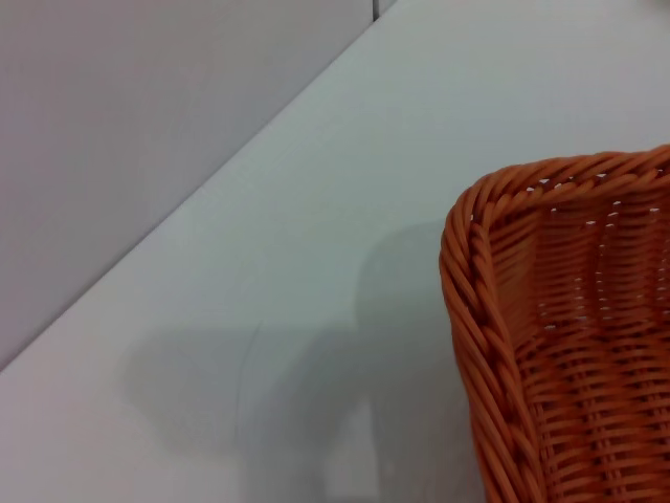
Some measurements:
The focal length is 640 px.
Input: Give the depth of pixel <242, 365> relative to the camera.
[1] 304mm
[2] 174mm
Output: 1
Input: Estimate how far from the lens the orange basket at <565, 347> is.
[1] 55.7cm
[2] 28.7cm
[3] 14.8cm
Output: 2
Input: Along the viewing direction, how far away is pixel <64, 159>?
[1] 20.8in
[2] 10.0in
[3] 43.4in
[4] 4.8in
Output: 2
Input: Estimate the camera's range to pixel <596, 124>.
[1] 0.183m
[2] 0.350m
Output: 2
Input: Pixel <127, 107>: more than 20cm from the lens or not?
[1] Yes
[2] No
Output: 1
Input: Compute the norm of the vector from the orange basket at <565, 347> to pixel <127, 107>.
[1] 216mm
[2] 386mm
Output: 1
